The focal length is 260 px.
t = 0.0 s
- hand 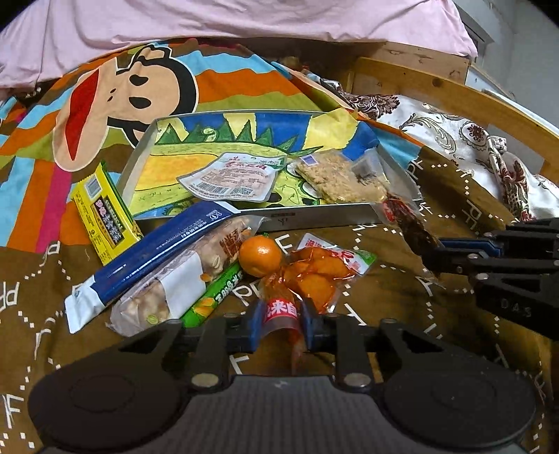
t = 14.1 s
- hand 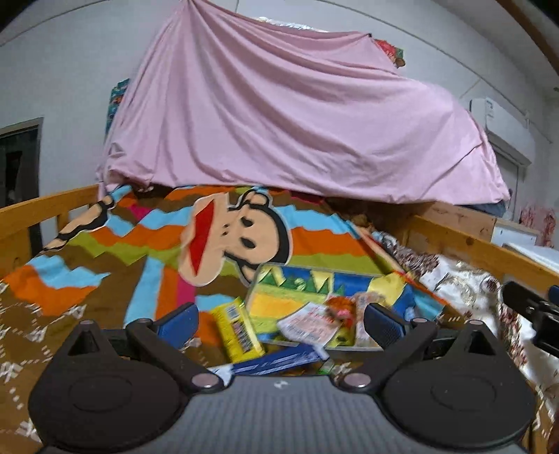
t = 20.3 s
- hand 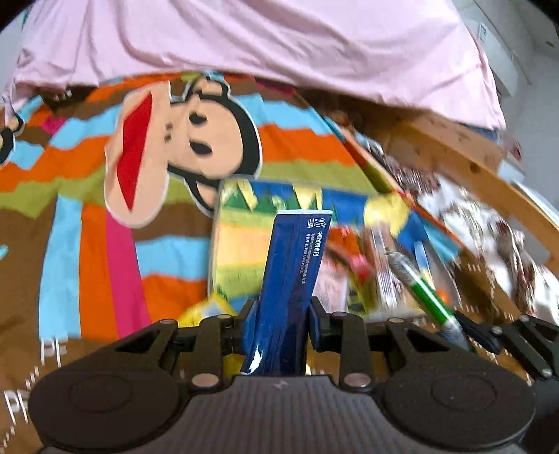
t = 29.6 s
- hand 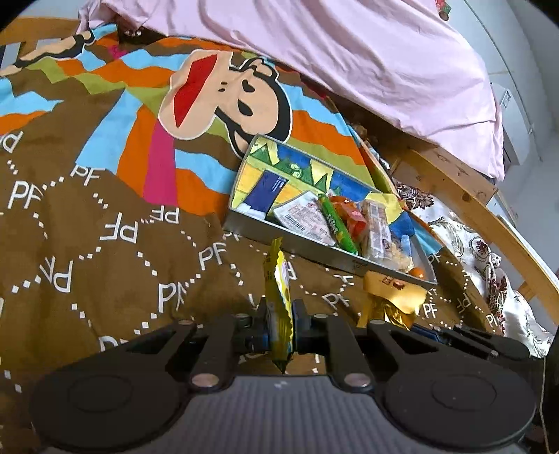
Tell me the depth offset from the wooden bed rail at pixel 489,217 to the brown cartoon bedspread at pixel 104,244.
approx. -34.4cm
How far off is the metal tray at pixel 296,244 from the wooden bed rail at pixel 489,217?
approx. 55.1cm
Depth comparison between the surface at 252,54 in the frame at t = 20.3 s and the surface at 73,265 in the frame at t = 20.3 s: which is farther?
the surface at 252,54 in the frame at t = 20.3 s
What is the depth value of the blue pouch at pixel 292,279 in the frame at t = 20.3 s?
approx. 12.9cm
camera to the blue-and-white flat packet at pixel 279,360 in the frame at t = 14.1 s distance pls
approx. 33.3cm
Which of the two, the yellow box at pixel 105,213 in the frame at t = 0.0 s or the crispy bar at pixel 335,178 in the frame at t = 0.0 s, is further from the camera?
the crispy bar
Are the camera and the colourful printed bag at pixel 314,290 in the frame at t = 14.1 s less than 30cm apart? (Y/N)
N
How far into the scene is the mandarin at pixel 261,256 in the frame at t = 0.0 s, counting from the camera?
approx. 19.0cm
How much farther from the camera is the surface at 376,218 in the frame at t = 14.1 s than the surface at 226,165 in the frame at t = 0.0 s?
70.1cm
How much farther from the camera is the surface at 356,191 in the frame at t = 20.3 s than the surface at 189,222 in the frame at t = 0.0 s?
25.5cm
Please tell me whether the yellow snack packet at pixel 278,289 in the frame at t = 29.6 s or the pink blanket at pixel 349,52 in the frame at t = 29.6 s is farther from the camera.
the pink blanket
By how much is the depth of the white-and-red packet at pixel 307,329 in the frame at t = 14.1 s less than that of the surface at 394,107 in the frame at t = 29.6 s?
23.1cm
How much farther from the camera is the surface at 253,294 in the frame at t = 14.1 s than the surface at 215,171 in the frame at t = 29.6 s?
16.2cm
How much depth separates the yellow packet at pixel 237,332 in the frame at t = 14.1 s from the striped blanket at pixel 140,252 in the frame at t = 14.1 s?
approx. 12.5cm
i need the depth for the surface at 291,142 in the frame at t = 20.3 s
approx. 48.1cm
